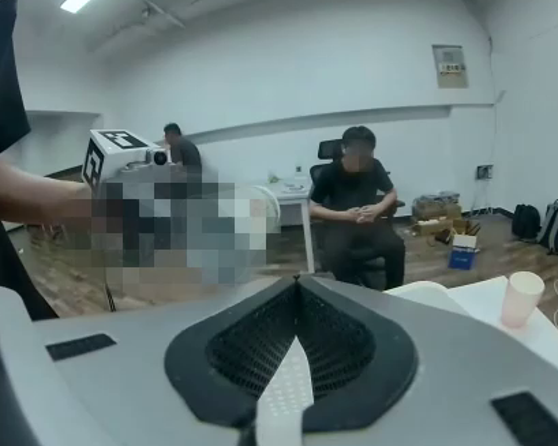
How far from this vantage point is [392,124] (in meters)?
2.028

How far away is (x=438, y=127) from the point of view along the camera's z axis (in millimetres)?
1887

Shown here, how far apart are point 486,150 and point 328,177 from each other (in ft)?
7.959

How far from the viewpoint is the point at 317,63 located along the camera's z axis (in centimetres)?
189.1

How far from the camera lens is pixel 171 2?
4.771ft

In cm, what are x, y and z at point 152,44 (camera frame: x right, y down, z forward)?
(-199.4, -252.0, 211.2)

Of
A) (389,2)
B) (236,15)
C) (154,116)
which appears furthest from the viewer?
(154,116)

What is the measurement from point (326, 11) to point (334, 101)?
3.792 ft

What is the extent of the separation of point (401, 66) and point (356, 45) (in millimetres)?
588

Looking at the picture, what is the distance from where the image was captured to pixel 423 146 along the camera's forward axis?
203.1 cm

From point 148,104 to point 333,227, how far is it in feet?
10.425

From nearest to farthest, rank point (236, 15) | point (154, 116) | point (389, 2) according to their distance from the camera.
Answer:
point (389, 2)
point (236, 15)
point (154, 116)

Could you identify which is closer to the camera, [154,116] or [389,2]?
[389,2]

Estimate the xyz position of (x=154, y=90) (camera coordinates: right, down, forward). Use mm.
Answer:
(-1897, -1846, 2422)

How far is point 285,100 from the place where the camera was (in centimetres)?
214.9

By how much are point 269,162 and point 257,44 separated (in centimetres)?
152.4

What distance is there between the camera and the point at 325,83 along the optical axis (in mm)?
1974

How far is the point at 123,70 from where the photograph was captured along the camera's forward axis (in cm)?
236.6

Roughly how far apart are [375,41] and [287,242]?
2.661 meters

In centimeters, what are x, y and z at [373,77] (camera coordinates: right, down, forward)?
(107.0, -162.3, 181.8)

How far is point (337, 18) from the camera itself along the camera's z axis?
1.599 metres

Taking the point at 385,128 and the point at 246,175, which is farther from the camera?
the point at 246,175

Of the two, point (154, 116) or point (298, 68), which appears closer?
point (298, 68)
